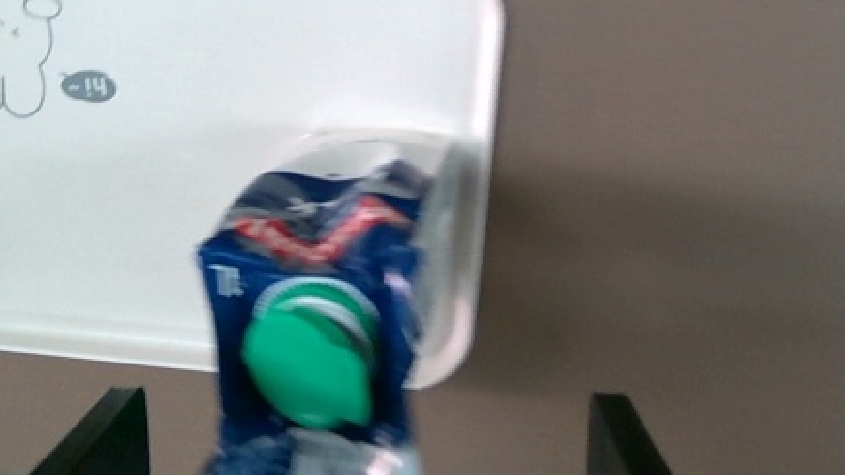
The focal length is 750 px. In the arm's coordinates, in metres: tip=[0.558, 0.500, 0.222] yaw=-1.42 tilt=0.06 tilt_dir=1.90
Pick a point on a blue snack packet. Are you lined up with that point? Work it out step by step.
Blue snack packet: at (307, 348)
Spot straight below the gripper: (394, 332)
Gap right in the image ≈ -0.022 m
Gap up in the image ≈ -0.001 m
Image right, in the arm's axes = (cos(yaw), sin(yaw)) = (cos(-1.42), sin(-1.42)) = (0.150, -0.989)
Image up, in the arm's axes = (-sin(yaw), cos(yaw)) = (0.989, 0.150)
Move = gap right × image right + gap up × image up = -0.022 × (0.150, -0.989) + (-0.001) × (0.989, 0.150) = (-0.004, 0.022) m
Target = tip + move = (0.558, 0.500) + (-0.004, 0.022) = (0.554, 0.522) m
Distance to move = √((-0.004)² + 0.022²) = 0.022 m
Lined up (within 0.02 m)? 0.022 ≥ 0.02, so no
